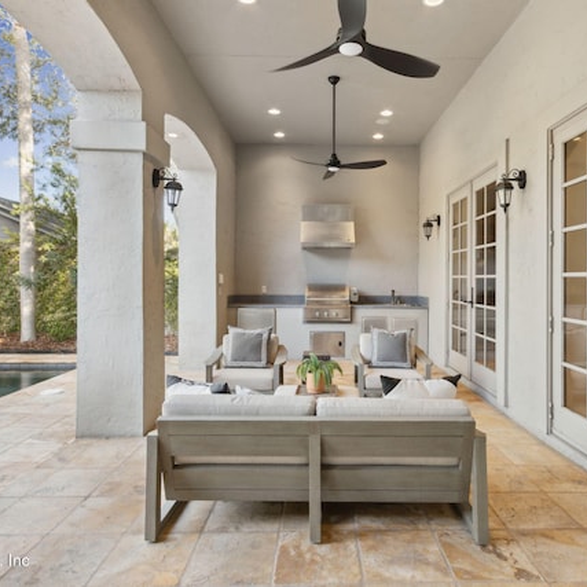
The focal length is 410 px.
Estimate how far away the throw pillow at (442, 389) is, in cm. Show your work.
Endpoints: (425, 388), (456, 388)
Physical size ≈ 16.9 cm
Size in the image = 456 − 425 = 31 px
Depth = focal length × physical size / size in the image = 410 × 16.9 / 31 = 223.5 cm
